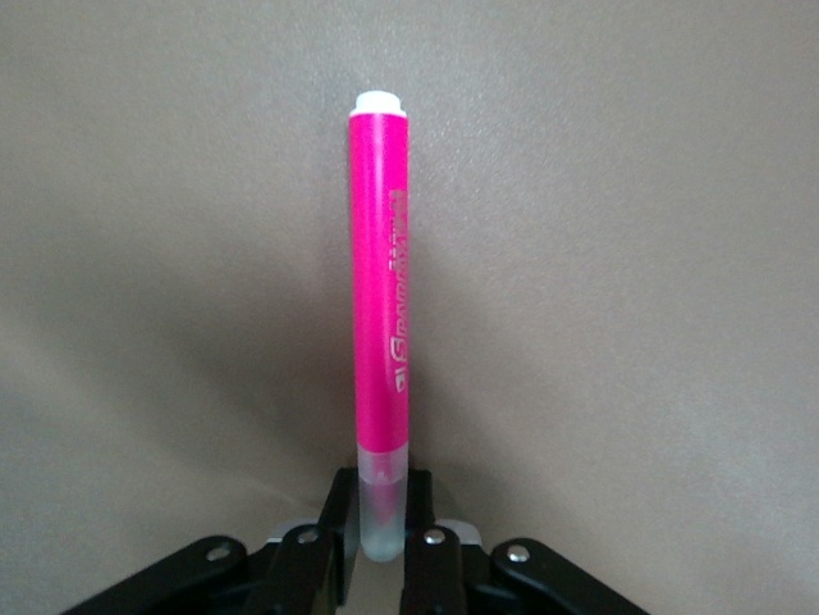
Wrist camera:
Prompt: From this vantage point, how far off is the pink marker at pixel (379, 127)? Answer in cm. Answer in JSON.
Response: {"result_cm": 11.4}

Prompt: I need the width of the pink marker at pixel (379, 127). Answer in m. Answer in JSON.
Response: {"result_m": 0.013}

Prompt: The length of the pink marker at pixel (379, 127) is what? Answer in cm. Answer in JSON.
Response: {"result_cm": 12.6}

